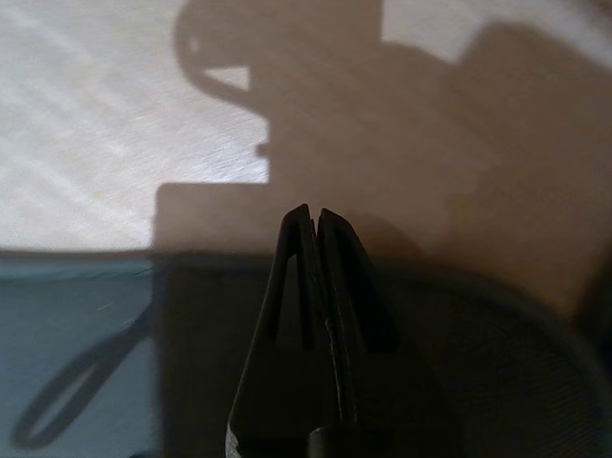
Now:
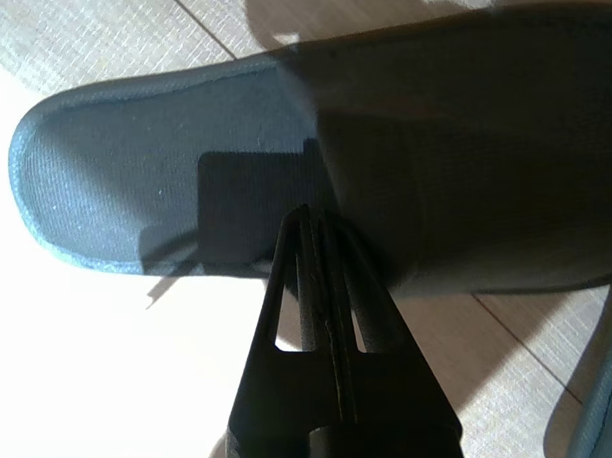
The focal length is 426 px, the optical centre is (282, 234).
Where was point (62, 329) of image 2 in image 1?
out of view
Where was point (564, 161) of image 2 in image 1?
[469, 438]
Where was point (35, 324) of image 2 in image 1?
out of view
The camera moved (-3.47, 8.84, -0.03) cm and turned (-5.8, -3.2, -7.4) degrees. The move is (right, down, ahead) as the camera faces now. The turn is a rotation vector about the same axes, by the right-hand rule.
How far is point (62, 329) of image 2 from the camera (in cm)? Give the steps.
In image 1: out of view, so can't triangulate
Depth by eye ≈ 20.3 cm
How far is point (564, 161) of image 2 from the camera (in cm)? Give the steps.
In image 1: (469, 438)
Lens distortion: small
Without the rotation = (469, 438) rotated by (5.8, 3.2, 7.4) degrees = (464, 415)
Shift in y = 415 − 161 = 254 px
Pixels from centre = 415 − 234 = 181 px
Depth = (focal length × move down − pixels from centre × move ahead) ÷ shift = (426 × 8.84 − 181 × (-0.03)) ÷ 254 = (3765.84 − (-5.43)) ÷ 254 = 3771.27 ÷ 254 = 14.8 cm
